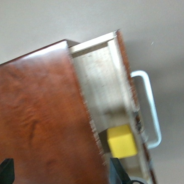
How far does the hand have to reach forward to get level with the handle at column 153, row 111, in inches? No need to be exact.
roughly 12 inches
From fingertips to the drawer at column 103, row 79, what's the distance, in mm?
roughly 211 millimetres
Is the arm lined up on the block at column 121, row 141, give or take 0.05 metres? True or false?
false
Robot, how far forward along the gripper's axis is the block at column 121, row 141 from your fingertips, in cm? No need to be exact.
roughly 15 centimetres
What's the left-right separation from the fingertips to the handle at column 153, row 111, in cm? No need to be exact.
right by 25 centimetres
